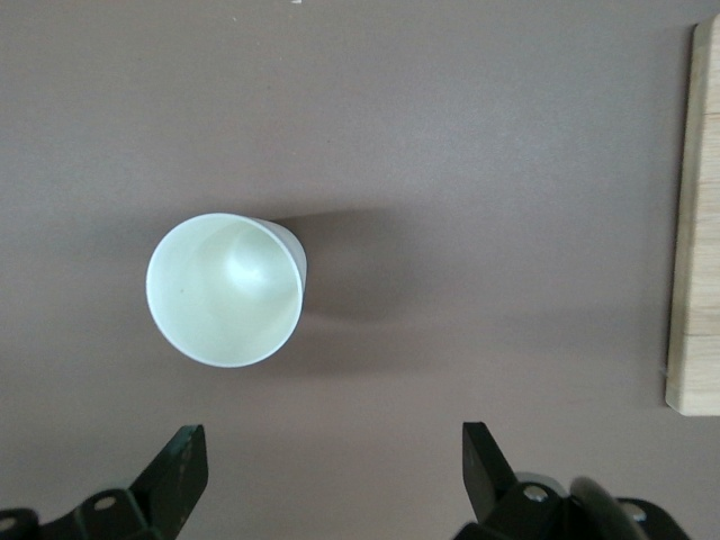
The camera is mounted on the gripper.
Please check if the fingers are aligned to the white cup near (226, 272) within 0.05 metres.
No.
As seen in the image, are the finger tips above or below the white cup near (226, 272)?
Below.
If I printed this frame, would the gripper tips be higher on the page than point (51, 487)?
Yes.
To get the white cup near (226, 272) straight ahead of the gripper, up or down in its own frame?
Up.
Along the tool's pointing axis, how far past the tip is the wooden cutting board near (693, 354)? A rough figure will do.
11 centimetres.
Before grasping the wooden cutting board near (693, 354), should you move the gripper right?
Yes.
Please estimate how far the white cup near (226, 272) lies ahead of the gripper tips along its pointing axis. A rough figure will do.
13 centimetres.
